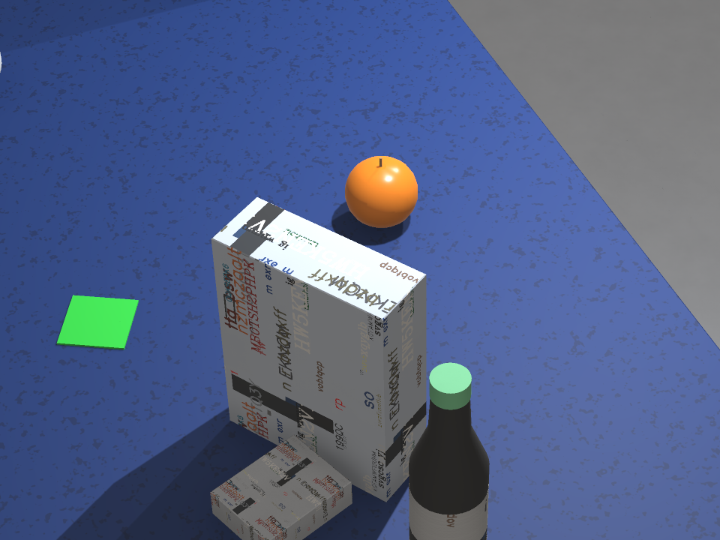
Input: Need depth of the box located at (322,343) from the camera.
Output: 148 centimetres.
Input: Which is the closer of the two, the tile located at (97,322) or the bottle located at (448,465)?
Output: The bottle.
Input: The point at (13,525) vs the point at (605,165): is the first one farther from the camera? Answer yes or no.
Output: No.
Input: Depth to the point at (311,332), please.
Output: 148 centimetres.
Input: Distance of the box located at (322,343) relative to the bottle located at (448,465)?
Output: 16 centimetres.
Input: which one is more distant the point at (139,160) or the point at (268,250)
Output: The point at (139,160).
